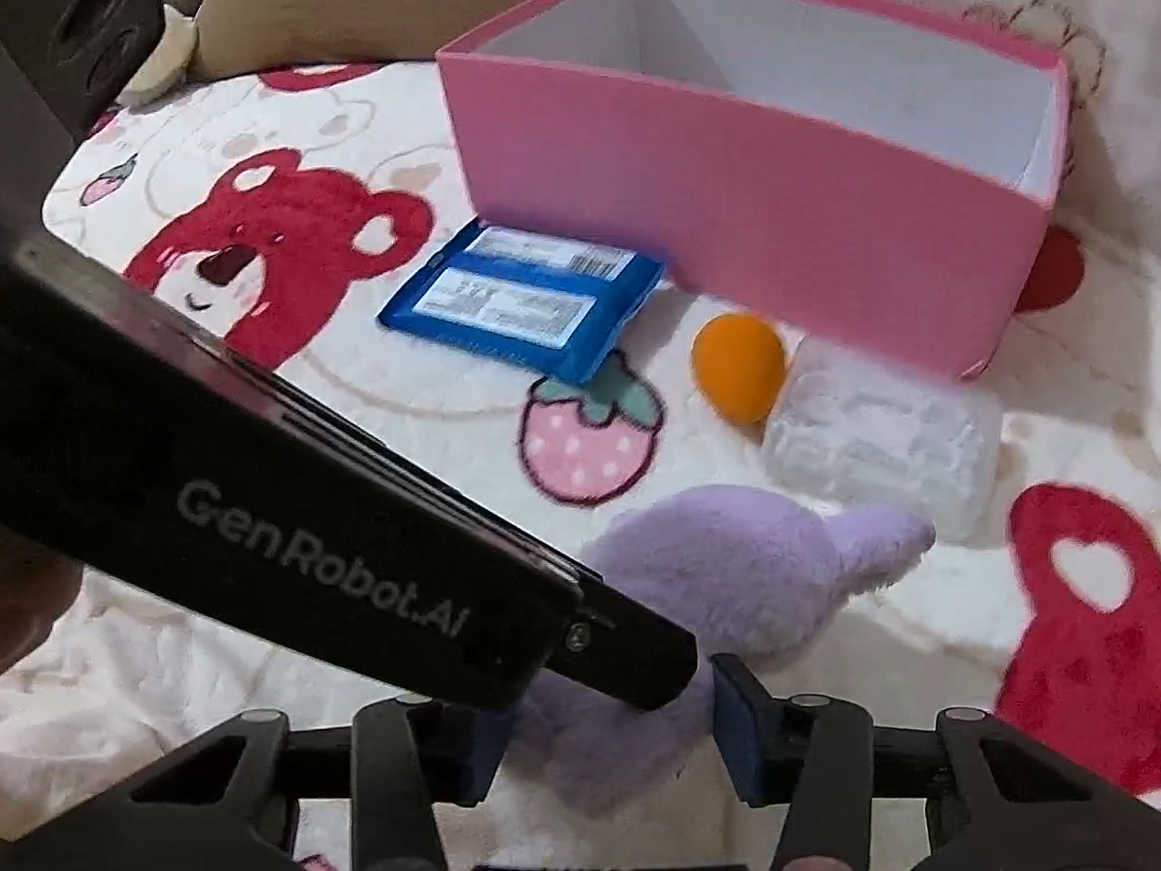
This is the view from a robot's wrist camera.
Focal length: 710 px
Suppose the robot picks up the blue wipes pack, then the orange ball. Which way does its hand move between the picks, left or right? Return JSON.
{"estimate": "right"}
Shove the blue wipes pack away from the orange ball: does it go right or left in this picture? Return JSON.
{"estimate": "left"}
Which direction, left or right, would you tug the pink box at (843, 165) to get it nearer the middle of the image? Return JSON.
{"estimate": "left"}
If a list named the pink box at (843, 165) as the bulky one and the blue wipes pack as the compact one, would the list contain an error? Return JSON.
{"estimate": "no"}
